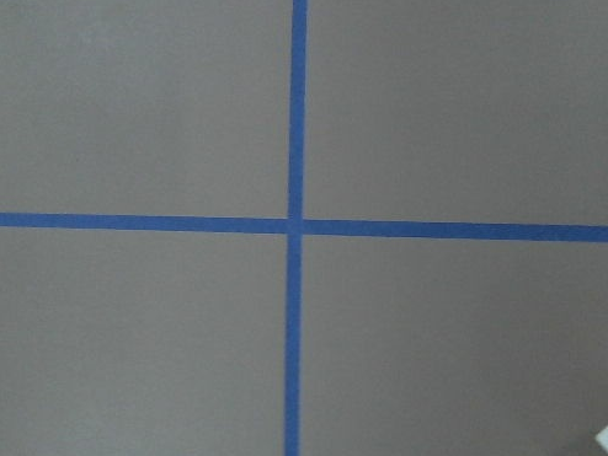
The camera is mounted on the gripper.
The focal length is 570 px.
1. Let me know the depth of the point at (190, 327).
394 millimetres
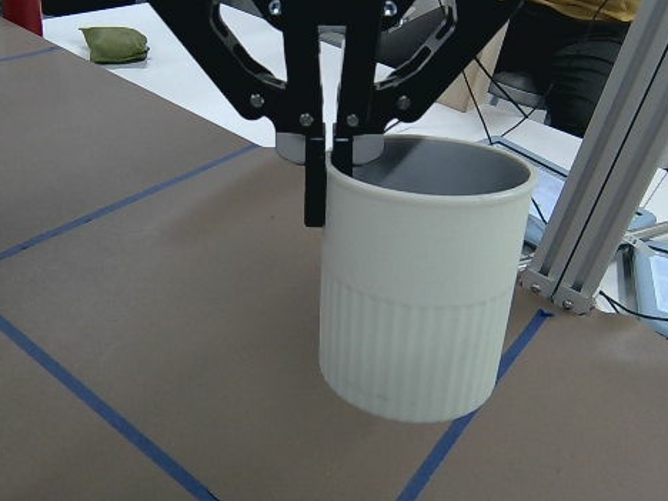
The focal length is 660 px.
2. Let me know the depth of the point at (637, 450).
519 millimetres
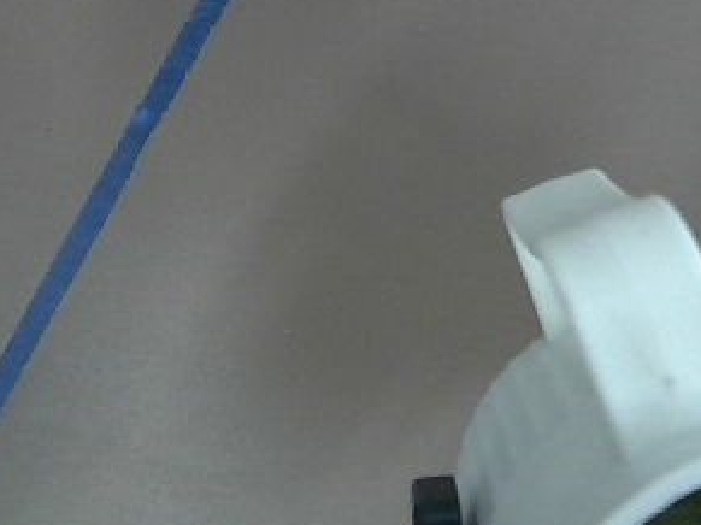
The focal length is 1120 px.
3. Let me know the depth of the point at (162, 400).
469 millimetres
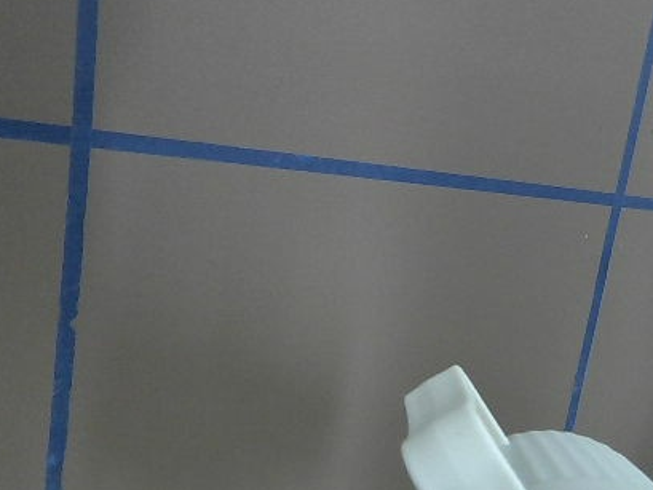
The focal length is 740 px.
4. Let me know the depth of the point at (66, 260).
420 millimetres
